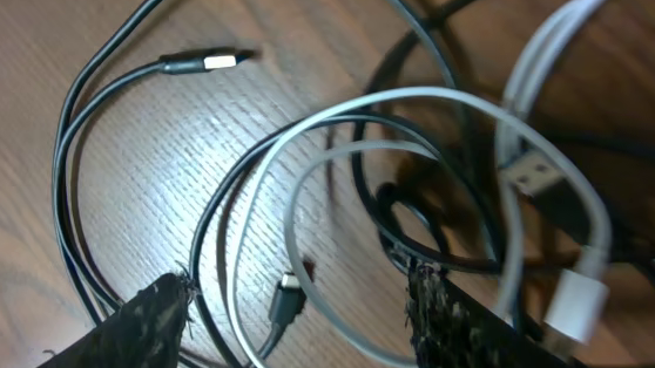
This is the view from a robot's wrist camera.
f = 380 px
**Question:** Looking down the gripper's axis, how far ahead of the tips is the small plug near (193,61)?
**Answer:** 9 centimeters.

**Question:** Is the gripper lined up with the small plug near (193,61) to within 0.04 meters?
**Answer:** No.

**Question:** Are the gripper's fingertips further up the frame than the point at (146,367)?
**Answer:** Yes.

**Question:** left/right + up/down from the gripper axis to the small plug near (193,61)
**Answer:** 4 centimeters to the left, 5 centimeters up.

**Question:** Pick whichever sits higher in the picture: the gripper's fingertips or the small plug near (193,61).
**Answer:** The small plug near (193,61).

